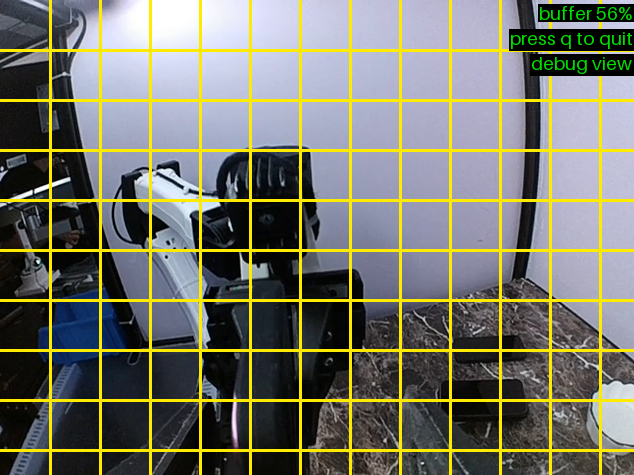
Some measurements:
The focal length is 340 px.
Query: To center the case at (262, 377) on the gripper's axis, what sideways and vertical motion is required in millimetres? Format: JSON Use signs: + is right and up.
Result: {"right_mm": -12, "up_mm": 20}
